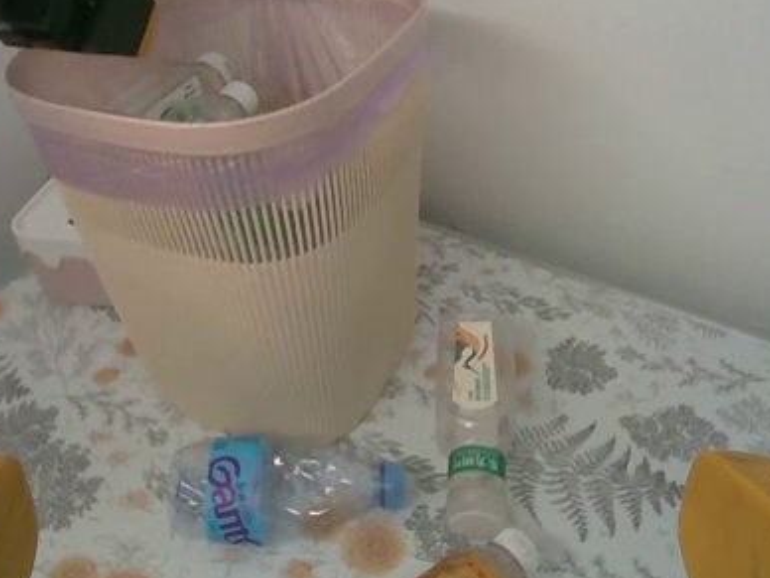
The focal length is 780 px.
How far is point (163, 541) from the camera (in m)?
0.548
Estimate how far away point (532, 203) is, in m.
0.792
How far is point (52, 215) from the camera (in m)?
0.750
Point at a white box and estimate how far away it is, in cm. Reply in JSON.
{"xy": [58, 239], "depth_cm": 72.2}
